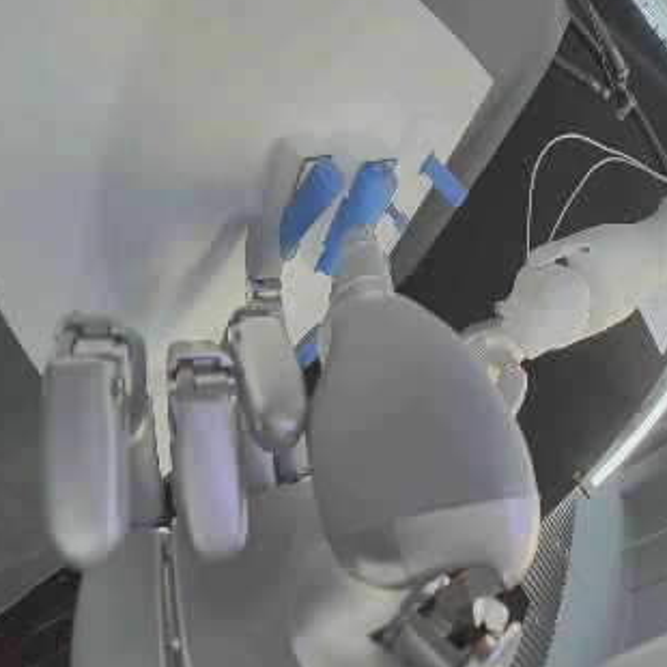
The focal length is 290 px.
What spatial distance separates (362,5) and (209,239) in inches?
3.86

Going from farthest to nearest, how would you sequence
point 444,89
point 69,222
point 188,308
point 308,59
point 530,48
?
point 530,48 > point 444,89 > point 188,308 > point 308,59 > point 69,222

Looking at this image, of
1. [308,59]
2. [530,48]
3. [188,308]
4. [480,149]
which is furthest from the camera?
[480,149]

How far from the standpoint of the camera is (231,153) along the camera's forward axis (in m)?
0.091

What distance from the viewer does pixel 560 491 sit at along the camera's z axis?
89.6 cm

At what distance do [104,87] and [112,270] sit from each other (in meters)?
0.052

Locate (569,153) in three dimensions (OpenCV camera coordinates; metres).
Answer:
(0.556, -0.323, 0.495)

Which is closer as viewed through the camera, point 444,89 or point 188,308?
point 188,308

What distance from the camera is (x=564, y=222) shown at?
55.3cm

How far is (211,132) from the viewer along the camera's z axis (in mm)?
78

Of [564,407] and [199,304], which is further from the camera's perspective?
[564,407]

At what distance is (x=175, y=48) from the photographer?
0.170 ft

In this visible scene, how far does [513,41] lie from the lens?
0.686 ft

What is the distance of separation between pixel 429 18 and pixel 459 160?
291mm

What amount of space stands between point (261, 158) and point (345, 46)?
5.0 cm

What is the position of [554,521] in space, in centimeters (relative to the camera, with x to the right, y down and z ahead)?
(138.8, 96.7, 139.6)

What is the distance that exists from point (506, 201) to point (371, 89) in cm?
66.5

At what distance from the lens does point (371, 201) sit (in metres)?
0.138

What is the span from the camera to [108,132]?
5.3 cm

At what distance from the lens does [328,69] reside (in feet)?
0.309

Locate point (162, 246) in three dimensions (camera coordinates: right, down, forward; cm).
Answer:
(-6.3, -2.5, 9.4)

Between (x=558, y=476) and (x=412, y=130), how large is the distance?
122.9cm

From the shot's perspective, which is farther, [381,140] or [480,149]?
[480,149]
